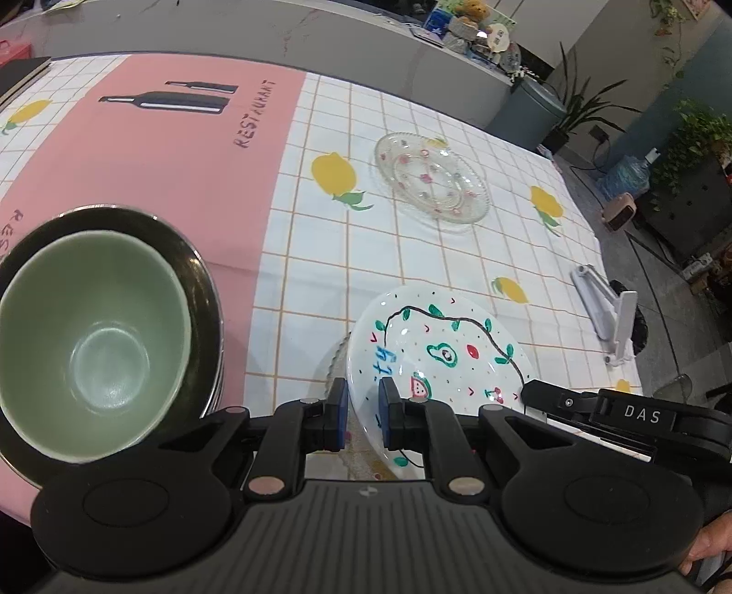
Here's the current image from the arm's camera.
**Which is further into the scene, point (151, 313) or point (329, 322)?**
Point (329, 322) sits farther back.

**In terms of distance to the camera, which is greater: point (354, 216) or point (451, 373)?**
Point (354, 216) is the farther one.

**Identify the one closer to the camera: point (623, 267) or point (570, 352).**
Point (570, 352) is the nearer one.

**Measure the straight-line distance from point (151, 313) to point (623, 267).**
I get 201.2 cm.

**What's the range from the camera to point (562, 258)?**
About 41.8 cm.

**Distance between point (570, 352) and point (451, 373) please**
My estimate is 22.6 cm.

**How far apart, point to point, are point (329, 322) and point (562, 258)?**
Approximately 35.5 cm.

